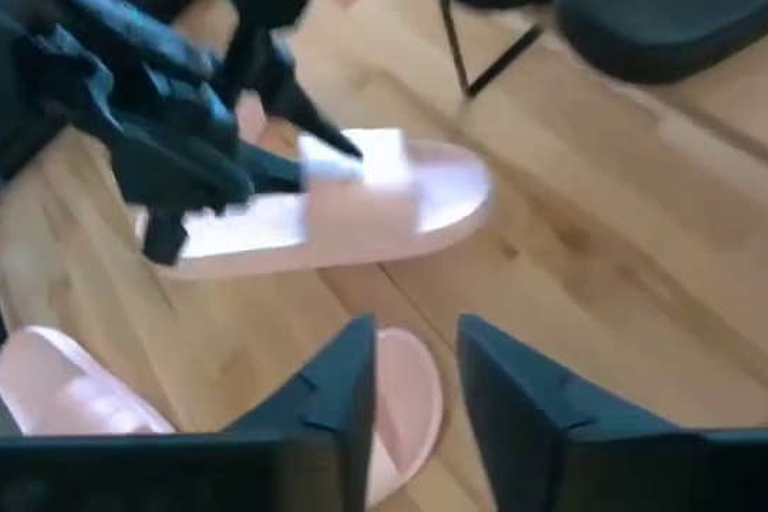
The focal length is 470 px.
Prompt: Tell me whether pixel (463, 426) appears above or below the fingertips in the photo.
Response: below

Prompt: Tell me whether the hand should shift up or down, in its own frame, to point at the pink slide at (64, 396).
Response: down

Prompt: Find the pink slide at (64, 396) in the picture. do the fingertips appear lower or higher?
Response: higher

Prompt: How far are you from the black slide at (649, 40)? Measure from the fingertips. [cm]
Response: 15.6 centimetres

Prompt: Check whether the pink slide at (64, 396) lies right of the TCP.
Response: no

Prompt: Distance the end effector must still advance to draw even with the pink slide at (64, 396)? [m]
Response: 0.219 metres

